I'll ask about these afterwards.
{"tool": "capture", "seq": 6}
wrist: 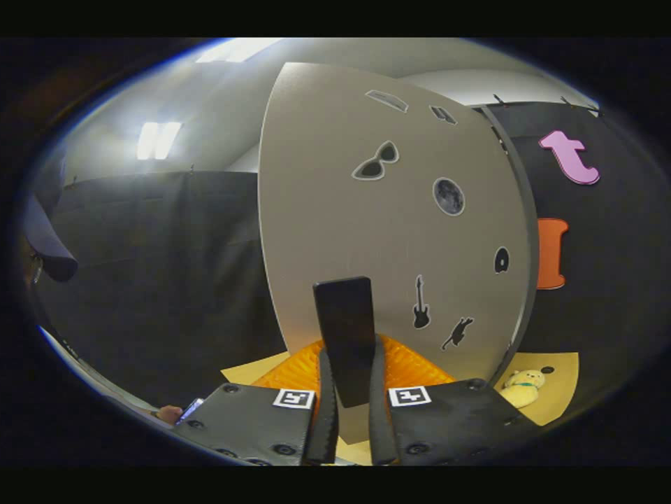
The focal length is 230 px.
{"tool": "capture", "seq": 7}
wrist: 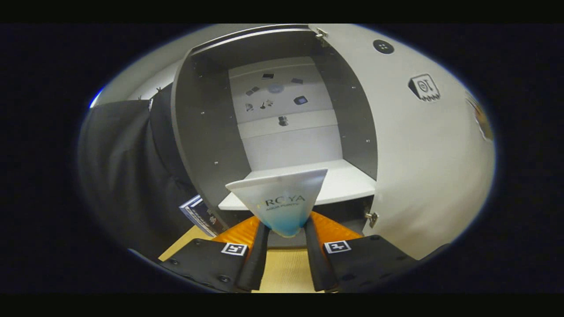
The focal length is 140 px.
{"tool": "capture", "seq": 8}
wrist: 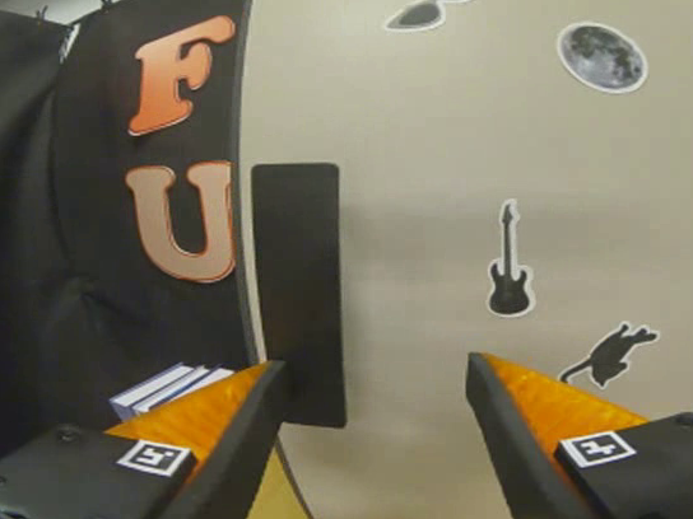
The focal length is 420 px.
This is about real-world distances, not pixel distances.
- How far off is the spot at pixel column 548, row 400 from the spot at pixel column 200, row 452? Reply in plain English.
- Approximately 9.7 cm.
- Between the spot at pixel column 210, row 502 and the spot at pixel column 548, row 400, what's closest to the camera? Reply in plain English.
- Should be the spot at pixel column 210, row 502.
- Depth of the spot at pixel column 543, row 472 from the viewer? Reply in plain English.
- Its depth is about 7.5 cm.
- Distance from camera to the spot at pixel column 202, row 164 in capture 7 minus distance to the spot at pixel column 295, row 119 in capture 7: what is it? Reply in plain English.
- Approximately -20.5 cm.
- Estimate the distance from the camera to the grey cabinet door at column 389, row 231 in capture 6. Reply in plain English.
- Depth: 14.1 cm.
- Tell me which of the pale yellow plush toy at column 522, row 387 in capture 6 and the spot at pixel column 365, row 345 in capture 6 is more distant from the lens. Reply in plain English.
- I'd go with the pale yellow plush toy at column 522, row 387 in capture 6.
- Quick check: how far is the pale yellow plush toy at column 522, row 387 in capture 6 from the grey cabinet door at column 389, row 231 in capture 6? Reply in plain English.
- Estimated: 65.4 cm.
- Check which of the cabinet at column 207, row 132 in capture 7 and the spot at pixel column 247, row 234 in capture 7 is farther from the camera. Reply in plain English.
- The cabinet at column 207, row 132 in capture 7 is the farther one.
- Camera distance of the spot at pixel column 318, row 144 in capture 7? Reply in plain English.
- Approximately 51.9 cm.
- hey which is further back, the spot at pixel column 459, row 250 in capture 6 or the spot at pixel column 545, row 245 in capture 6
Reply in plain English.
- Looks like the spot at pixel column 545, row 245 in capture 6.
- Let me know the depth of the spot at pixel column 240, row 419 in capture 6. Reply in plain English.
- Looks like 5.0 cm.
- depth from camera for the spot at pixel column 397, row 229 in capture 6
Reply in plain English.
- About 14.2 cm from the camera.
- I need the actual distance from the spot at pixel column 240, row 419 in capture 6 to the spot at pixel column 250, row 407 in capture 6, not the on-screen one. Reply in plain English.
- It's about 0.8 cm.
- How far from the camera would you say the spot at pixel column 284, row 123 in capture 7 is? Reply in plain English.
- Its depth is about 50.0 cm.
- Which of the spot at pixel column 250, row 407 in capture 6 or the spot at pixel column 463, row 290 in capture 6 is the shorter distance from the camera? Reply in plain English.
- That would be the spot at pixel column 250, row 407 in capture 6.
